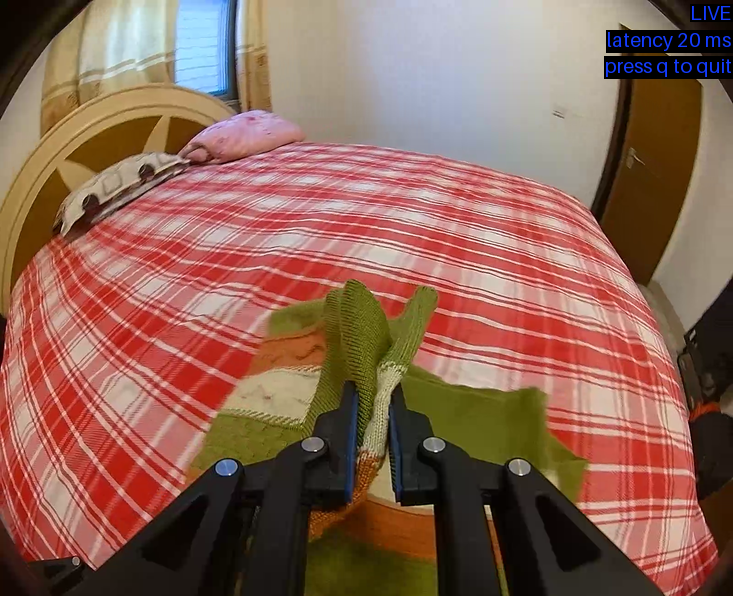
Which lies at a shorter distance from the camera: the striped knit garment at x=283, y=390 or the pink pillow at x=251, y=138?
The striped knit garment.
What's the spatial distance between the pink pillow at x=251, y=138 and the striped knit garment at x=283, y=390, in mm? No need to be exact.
Roughly 1311 mm in a straight line.
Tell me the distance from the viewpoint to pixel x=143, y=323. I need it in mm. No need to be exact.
297 mm or so.
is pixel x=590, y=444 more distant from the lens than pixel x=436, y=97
Nope.
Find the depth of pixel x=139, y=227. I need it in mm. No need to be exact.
It's roughly 524 mm from the lens.
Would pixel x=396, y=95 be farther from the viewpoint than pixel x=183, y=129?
Yep.
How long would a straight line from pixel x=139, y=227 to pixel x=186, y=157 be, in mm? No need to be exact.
Approximately 704 mm.
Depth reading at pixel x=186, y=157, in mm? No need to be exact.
It's roughly 947 mm from the lens.
